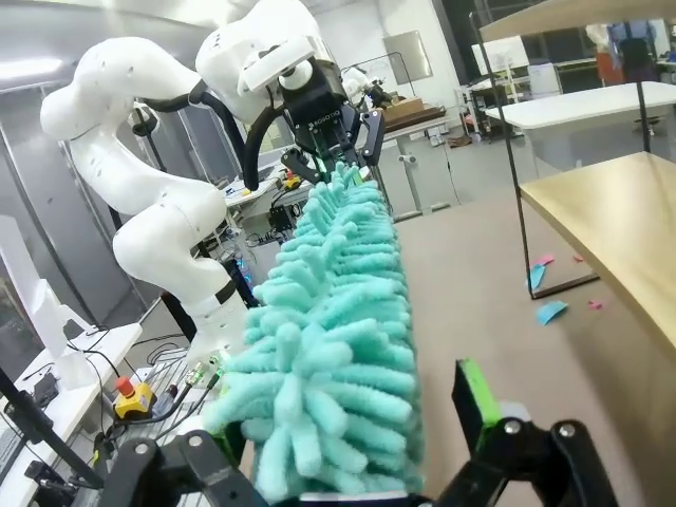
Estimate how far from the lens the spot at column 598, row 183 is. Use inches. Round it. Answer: 13
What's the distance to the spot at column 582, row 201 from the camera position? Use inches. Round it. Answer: 13
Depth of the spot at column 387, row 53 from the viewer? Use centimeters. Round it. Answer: 492
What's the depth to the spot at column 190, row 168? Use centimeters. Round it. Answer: 496
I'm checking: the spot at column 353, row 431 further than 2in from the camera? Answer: yes
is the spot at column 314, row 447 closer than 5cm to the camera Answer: no
